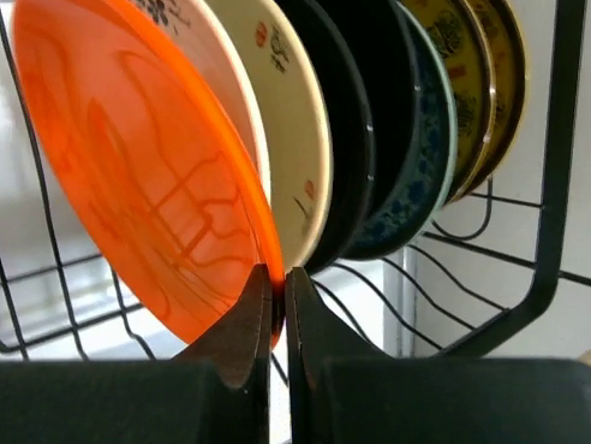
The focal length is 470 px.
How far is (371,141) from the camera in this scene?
18.2 cm

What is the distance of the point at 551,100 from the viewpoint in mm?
246

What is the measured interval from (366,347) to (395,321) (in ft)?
1.282

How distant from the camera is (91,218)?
217mm

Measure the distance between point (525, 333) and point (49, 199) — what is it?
0.397 metres

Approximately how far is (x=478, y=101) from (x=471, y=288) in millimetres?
287

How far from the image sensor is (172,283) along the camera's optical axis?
195mm

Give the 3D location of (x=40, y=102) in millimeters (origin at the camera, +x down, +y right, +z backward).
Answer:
(-50, -107, -193)

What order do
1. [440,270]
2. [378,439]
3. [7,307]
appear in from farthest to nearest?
1. [440,270]
2. [7,307]
3. [378,439]

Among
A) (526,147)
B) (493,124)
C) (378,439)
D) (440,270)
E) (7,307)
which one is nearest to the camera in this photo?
(378,439)

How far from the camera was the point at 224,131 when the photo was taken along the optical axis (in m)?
0.125

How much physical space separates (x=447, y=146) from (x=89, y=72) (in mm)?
148

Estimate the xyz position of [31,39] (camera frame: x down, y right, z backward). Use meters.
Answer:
(-0.067, -0.097, -0.168)

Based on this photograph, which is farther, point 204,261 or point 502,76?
point 502,76

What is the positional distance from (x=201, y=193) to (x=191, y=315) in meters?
0.060

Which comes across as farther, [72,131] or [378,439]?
[72,131]

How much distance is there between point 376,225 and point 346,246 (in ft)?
0.167

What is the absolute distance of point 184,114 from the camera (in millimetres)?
145

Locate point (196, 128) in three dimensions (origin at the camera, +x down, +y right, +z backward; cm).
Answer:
(-2.9, -3.1, -14.4)

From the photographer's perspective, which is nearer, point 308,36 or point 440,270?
point 308,36

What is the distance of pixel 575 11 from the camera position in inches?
8.99

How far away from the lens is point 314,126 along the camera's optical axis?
0.173 meters

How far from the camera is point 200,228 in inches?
6.59
